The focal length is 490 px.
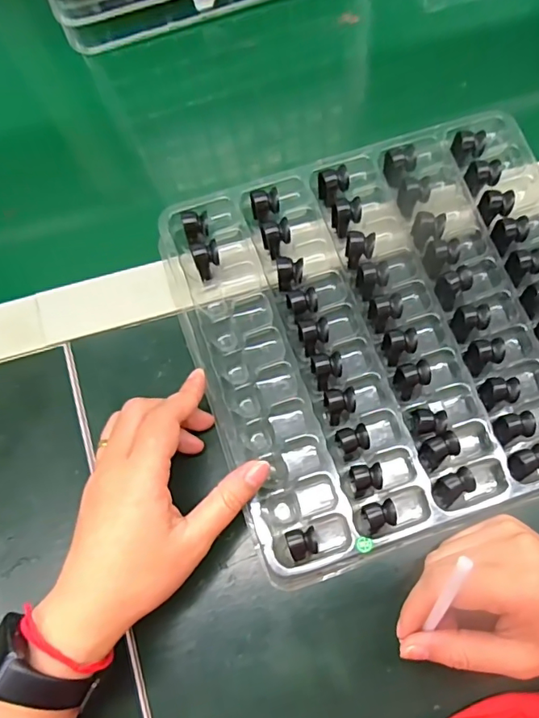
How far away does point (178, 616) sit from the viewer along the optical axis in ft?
0.929

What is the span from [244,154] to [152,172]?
0.102m

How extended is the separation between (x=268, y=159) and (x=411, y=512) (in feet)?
1.479

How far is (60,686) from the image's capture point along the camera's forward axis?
226 mm

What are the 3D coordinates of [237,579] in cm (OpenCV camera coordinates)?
(-2.0, 13.9, 28.7)

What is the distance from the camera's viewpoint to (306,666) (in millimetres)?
260

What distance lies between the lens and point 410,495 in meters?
0.277

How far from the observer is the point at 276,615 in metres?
0.275

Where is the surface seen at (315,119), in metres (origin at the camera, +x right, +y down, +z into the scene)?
(0.055, -0.240, 0.577)

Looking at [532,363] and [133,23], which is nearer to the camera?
[532,363]

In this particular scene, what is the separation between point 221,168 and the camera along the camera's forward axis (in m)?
0.608

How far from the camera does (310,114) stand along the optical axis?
57.4cm

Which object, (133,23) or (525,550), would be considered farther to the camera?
(133,23)

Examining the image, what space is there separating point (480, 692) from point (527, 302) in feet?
0.802

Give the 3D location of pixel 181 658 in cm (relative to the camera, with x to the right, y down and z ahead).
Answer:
(-5.3, 18.2, 27.4)

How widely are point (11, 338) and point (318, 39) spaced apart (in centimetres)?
39.6

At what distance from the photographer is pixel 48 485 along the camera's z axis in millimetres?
331

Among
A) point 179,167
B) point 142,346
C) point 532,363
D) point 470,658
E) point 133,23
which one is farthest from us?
point 179,167

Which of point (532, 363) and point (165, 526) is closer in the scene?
point (165, 526)

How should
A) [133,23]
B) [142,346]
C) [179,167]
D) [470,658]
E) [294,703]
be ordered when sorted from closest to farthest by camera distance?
[470,658] → [294,703] → [142,346] → [133,23] → [179,167]

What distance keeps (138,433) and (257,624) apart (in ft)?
0.440

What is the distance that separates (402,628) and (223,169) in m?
0.523

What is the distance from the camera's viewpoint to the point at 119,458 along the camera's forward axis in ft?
0.874
